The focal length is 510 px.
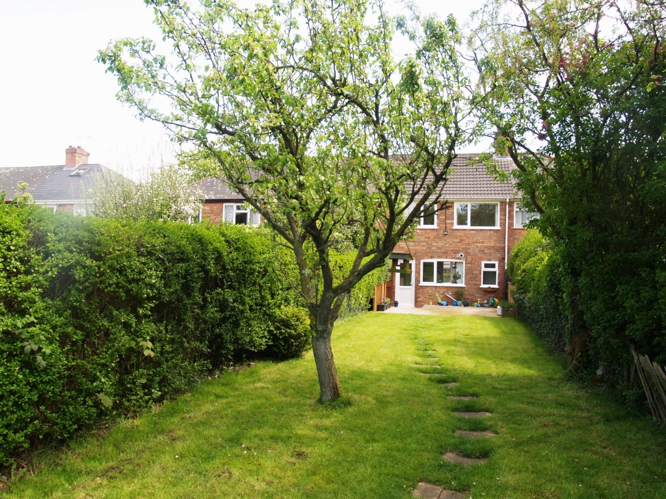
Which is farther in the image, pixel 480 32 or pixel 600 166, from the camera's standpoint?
pixel 480 32

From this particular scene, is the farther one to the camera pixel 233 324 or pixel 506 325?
pixel 506 325

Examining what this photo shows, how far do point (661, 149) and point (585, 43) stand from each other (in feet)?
12.8

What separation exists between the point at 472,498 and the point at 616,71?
548cm

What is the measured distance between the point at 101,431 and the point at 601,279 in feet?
21.1

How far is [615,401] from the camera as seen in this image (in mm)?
7254

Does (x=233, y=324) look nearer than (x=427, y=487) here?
No

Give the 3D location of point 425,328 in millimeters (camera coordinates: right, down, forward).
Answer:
(2899, 2471, 16016)

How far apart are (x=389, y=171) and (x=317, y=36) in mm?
1985

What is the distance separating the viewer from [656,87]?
5.99 meters

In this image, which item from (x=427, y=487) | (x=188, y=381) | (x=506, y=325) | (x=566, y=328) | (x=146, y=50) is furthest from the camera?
(x=506, y=325)

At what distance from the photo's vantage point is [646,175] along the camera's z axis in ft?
20.4

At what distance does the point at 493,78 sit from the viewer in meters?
6.29

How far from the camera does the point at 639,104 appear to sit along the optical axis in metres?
6.03

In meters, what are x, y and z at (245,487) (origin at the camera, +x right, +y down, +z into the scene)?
(-0.77, 2.11, 4.53)

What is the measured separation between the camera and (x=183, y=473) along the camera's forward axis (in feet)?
15.7

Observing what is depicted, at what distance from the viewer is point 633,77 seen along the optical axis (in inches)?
253

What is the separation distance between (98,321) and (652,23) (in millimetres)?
7884

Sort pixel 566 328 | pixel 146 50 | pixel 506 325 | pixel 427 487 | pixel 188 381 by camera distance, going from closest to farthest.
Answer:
pixel 427 487, pixel 146 50, pixel 188 381, pixel 566 328, pixel 506 325

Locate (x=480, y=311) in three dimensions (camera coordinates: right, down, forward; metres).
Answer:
(6.47, 2.72, 22.41)

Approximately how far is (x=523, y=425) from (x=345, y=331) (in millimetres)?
8765

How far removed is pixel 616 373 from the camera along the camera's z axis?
760 cm

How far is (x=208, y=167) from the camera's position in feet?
24.0
